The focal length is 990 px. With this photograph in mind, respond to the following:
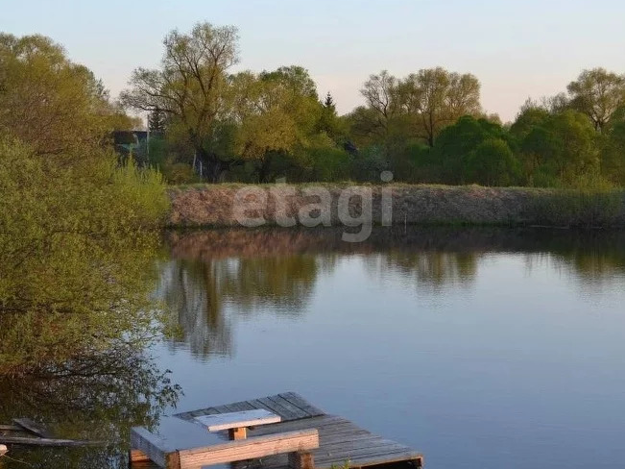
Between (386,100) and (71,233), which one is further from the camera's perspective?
(386,100)

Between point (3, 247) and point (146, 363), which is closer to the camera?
point (3, 247)

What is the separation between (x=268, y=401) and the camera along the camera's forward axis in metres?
13.2

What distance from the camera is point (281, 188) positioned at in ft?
164

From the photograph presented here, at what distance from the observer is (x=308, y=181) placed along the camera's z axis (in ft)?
186

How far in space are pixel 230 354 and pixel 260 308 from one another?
518 cm

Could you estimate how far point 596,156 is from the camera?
55.7 metres

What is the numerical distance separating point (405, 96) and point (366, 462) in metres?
58.0

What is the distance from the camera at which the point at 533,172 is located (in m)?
56.6

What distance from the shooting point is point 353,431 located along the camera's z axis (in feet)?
39.5

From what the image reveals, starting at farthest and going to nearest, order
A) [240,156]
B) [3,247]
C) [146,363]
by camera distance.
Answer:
1. [240,156]
2. [146,363]
3. [3,247]

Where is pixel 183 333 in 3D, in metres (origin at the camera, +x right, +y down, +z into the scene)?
(-2.55, 1.95, 19.76)

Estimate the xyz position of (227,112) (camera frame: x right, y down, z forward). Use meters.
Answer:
(-4.78, -6.80, 55.42)

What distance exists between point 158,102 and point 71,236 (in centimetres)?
4339

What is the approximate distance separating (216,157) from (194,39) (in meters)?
6.67

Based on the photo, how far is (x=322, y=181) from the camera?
184 ft

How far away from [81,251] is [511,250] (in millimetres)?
25316

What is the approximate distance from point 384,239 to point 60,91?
14.5 m

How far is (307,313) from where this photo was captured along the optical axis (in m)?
22.2

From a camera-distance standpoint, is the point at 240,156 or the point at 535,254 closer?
the point at 535,254

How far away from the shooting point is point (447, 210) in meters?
50.9

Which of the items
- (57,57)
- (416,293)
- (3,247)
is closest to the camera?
(3,247)

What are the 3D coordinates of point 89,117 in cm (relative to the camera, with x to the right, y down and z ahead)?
(-808, -423, 3595)
